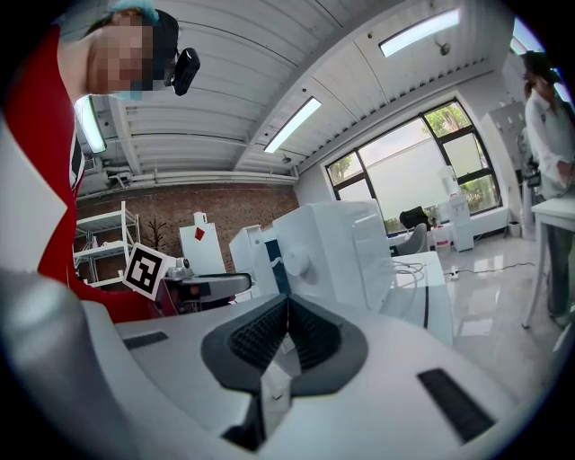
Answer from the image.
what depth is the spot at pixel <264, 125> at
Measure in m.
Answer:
1.71
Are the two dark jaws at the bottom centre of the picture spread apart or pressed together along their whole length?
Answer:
Spread apart
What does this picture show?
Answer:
A wide-angle view from a gripper with dark jaws shows a bright room with white equipment, a person in red on the left and another person in a light top on the right.
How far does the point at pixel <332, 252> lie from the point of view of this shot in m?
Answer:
0.16
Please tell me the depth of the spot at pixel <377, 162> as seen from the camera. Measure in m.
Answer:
2.46
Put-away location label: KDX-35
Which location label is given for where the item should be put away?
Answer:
The item should be put away at location KDX-35.
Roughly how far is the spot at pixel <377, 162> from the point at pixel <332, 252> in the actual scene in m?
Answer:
3.30
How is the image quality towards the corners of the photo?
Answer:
The corners are dark and the edges look blurred and distorted by the wide-angle lens.
